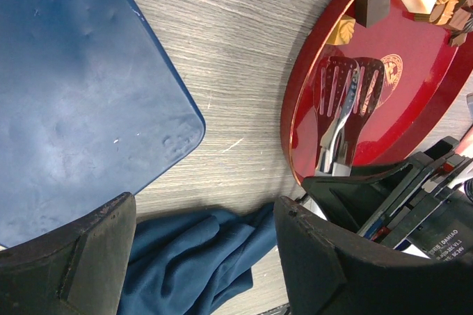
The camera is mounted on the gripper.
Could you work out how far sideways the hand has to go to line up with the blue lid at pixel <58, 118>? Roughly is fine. The arm's lateral step to align the jaws with the blue lid at pixel <58, 118> is 10 cm left.
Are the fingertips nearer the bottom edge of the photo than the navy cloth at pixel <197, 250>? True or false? False.
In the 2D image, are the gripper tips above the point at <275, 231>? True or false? True.
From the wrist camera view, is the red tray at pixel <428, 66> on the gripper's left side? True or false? false
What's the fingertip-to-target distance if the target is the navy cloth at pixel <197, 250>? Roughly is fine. Straight-line range from the fingertips to the navy cloth at pixel <197, 250>: 18 cm.
